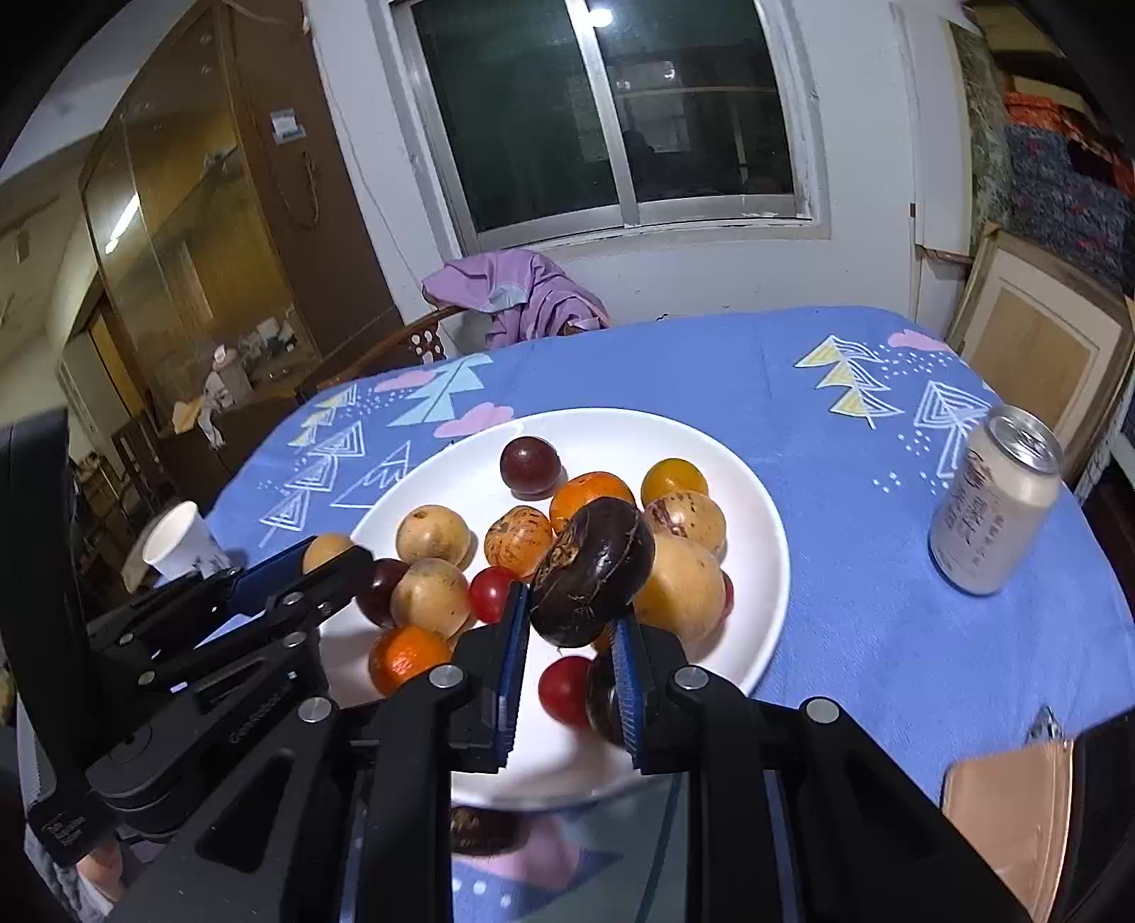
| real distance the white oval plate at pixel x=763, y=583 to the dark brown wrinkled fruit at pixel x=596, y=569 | 11.8 centimetres. |
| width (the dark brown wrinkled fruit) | 2.5 centimetres. |
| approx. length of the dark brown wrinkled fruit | 4.2 centimetres. |
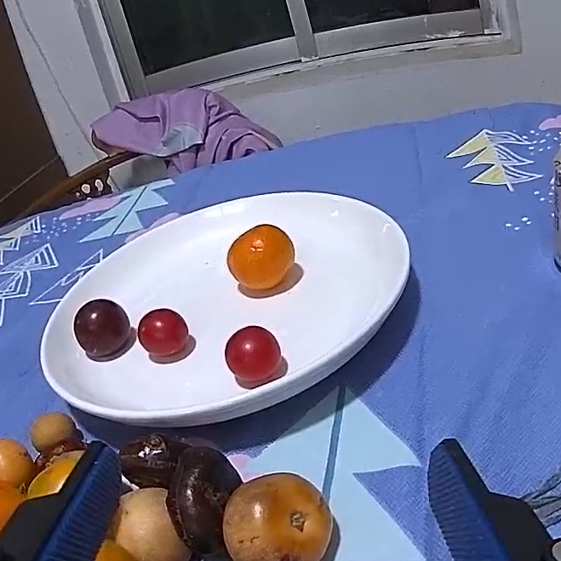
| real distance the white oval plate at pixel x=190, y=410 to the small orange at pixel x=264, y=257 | 13.9 centimetres. |
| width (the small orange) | 4.5 centimetres. |
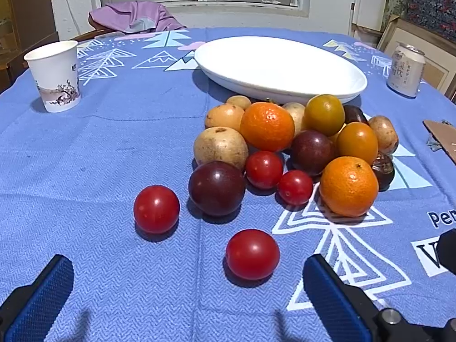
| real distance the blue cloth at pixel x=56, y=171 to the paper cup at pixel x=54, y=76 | 14.3 centimetres. |
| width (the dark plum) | 3.8 centimetres. |
